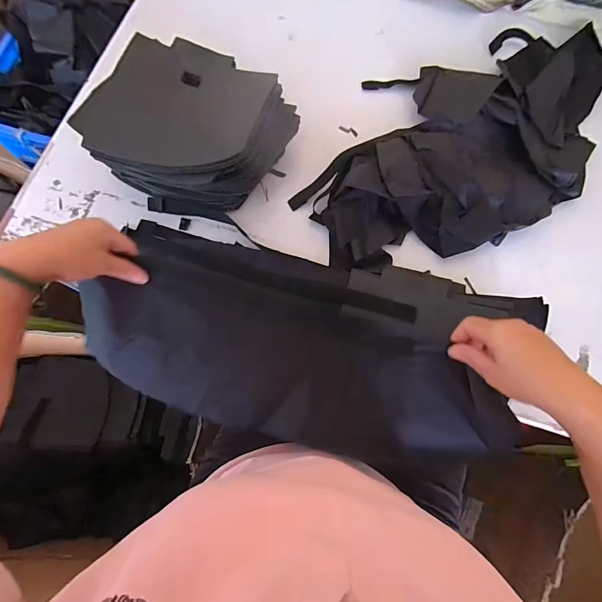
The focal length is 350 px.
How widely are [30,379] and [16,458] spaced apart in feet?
0.621

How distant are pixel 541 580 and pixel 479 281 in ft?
1.864

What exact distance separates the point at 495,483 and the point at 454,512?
59.8 centimetres

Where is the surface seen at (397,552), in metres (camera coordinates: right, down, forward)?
(0.068, 0.176, 0.237)

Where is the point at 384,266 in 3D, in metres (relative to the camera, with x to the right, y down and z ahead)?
(0.121, -0.048, 0.506)

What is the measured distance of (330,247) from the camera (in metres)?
0.529

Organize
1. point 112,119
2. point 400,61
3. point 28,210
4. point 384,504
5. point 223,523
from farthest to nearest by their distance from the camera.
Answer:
point 400,61 → point 28,210 → point 112,119 → point 384,504 → point 223,523

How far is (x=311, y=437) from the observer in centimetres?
41.9

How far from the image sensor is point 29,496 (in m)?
0.865

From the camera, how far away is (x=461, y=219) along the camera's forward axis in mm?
507

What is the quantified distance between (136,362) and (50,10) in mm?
907

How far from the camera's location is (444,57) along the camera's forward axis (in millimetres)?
618

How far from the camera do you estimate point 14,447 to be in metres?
0.820

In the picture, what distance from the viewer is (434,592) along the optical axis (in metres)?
0.209

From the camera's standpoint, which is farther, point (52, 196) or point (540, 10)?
point (540, 10)

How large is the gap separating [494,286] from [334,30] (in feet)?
1.750

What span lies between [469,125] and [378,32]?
0.259 m

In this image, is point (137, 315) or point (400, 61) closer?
point (137, 315)

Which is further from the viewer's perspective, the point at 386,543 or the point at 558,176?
the point at 558,176

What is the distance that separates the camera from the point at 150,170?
0.494 m

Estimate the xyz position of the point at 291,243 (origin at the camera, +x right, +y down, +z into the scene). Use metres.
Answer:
(-0.013, -0.086, 0.537)

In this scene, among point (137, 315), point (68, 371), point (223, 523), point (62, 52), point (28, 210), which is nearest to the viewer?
point (223, 523)

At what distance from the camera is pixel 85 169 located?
57.5 cm
